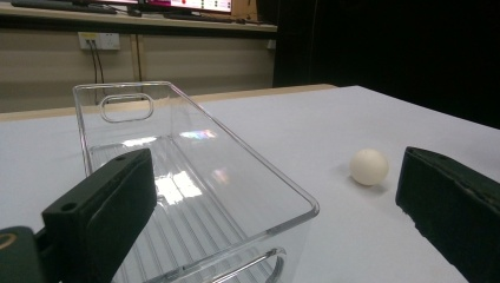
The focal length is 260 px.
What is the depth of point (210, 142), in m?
0.232
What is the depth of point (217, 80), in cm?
173.1
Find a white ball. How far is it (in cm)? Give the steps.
Pixel: (368, 166)
Opposite edges: (369, 149), (369, 185)
Size in the image = 185 − 149 = 36 px
Real size ≈ 3.9 cm
Distance = focal length × real size / size in the image = 260 × 3.9 / 36 = 28.2 cm
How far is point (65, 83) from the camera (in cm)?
126.5
